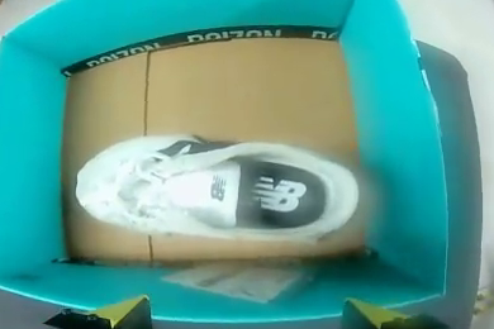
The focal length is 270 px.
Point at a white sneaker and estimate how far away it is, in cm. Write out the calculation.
Position in the image: (177, 184)
Edges: (214, 236), (220, 144)
Size in pixels = √((220 − 214)² + (236 − 144)²) = 92 px
Real size ≈ 7.3 cm
Depth = focal length × real size / size in pixels = 270 × 7.3 / 92 = 21.4 cm
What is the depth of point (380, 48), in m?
0.19
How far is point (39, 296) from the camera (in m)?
0.16
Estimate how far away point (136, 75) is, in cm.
30.1
